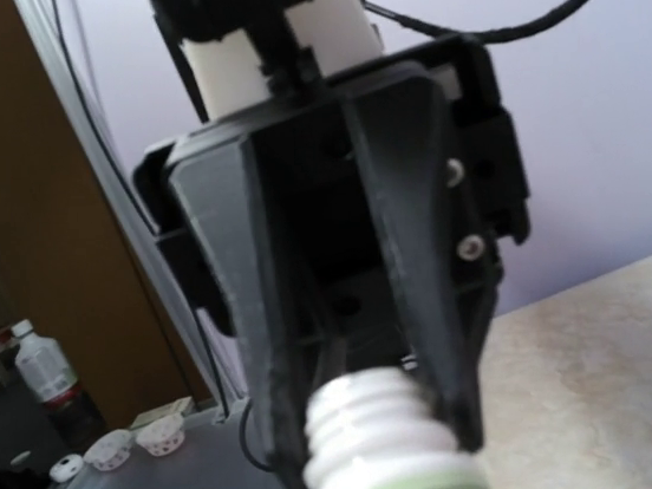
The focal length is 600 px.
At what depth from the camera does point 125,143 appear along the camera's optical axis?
0.769m

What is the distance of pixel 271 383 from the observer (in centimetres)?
9.6

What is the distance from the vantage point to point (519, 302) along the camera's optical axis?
764mm

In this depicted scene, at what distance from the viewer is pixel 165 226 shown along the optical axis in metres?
0.161

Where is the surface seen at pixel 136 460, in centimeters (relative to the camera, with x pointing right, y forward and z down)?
(-26.0, 77.7, 29.6)

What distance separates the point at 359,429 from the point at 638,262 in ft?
2.387

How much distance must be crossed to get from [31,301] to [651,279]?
4.023 ft

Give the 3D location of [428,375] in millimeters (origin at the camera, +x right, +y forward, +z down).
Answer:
(16, 90, 20)

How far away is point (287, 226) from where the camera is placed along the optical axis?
5.87 inches

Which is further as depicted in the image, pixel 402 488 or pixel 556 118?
pixel 556 118

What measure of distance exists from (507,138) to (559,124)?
619 millimetres

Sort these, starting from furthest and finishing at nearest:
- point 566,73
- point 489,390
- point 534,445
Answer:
point 566,73 > point 489,390 > point 534,445

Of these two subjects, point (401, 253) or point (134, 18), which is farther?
point (134, 18)

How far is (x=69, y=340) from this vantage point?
4.216ft

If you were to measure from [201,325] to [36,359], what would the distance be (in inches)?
11.05

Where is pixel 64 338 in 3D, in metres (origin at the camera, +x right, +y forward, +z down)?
(-0.593, 1.286, 0.212)

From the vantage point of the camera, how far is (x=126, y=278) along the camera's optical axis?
1218mm

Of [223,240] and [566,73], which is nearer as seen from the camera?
[223,240]

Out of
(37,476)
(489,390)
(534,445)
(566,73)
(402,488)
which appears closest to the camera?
(402,488)

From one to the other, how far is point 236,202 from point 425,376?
0.182 ft

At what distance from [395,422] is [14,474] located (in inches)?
127.45

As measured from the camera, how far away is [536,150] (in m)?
0.725

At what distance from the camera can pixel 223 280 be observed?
0.112 metres
